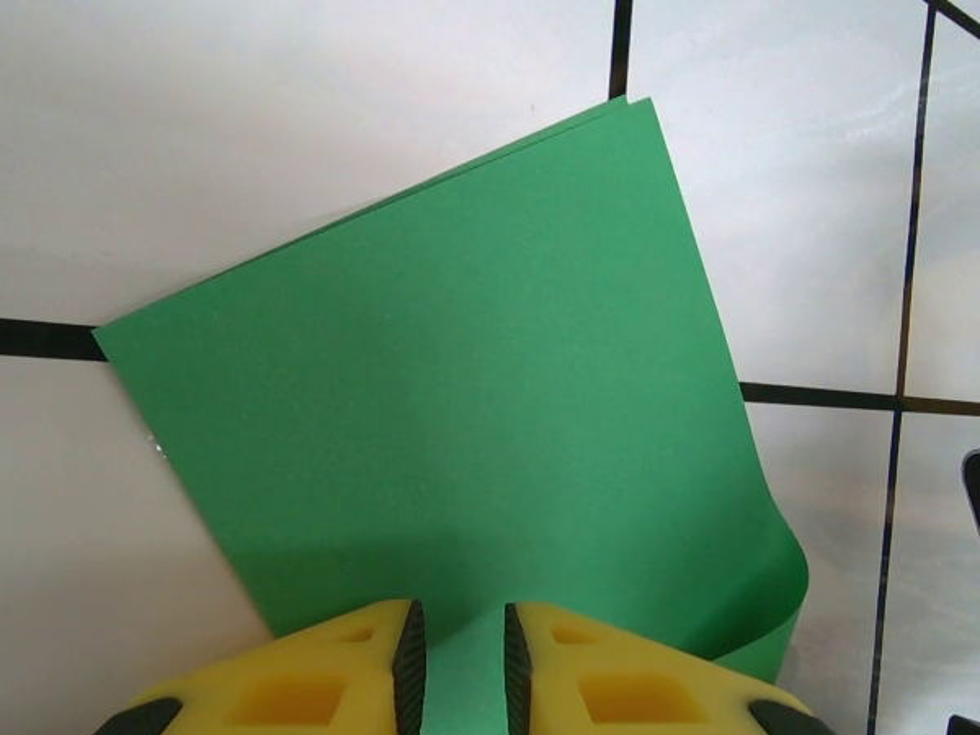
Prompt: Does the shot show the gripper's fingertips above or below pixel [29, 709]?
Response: above

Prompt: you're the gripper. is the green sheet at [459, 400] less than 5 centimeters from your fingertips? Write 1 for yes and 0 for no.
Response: 1

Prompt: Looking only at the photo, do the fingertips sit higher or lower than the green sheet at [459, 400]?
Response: lower

